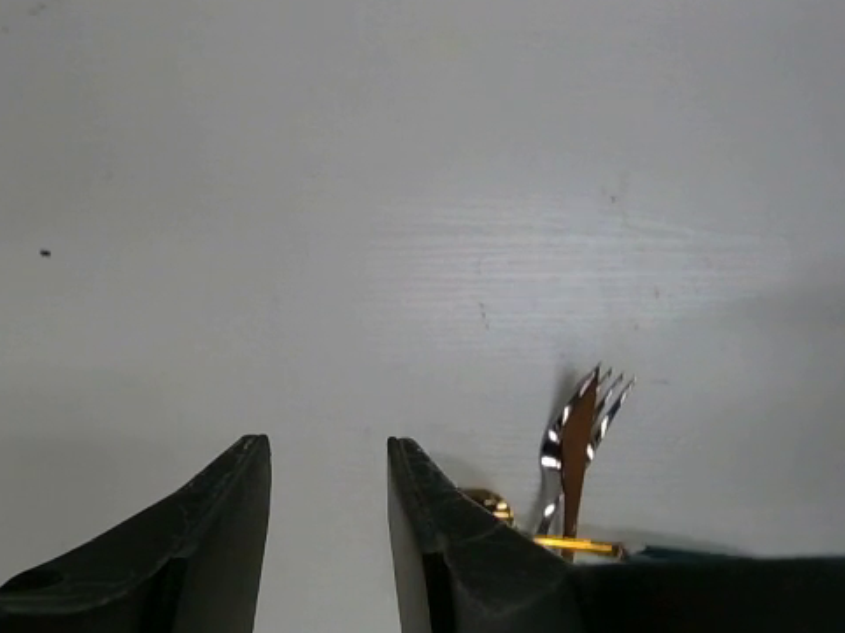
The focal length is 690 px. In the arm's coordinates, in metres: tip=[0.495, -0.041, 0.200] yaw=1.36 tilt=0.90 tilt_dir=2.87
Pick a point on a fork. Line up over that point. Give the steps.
Fork: pixel (612, 384)
Going straight down, the gripper lands at: (312, 411)
Error right in the picture ≈ 0.149 m
Error up in the picture ≈ 0.012 m
Picture right, in the arm's axes = (cos(yaw), sin(yaw)) = (cos(1.36), sin(1.36)) = (0.209, 0.978)
Picture up, in the arm's axes = (-sin(yaw), cos(yaw)) = (-0.978, 0.209)
Move = error right × picture right + error up × picture up = 0.149 × (0.209, 0.978) + 0.012 × (-0.978, 0.209) = (0.019, 0.148) m
Goal = tip + move = (0.495, -0.041) + (0.019, 0.148) = (0.514, 0.107) m
Distance to move = √(0.019² + 0.148²) = 0.149 m
Lined up already (within 0.02 m)? 0.149 ≥ 0.02, so no
